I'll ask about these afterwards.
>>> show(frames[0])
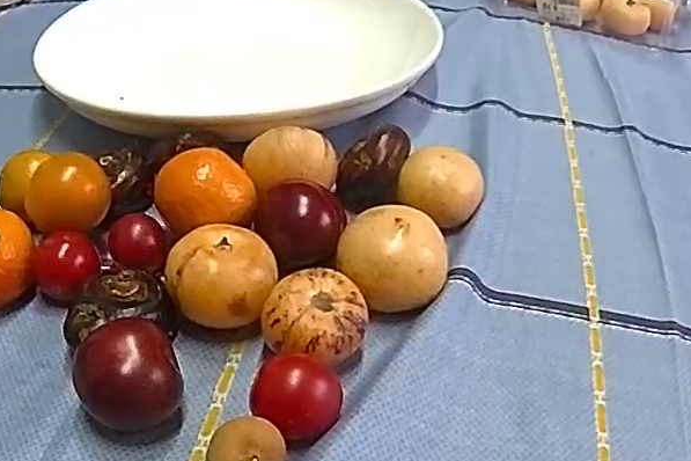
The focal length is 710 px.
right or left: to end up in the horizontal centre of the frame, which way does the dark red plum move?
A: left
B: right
B

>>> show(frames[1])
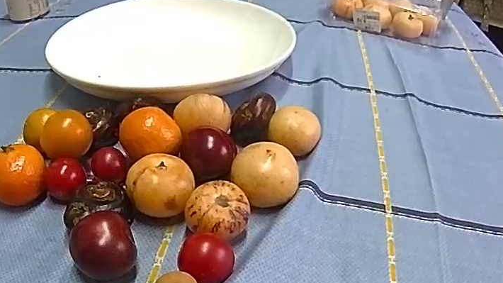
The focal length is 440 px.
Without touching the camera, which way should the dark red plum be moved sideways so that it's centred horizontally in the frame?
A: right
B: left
A

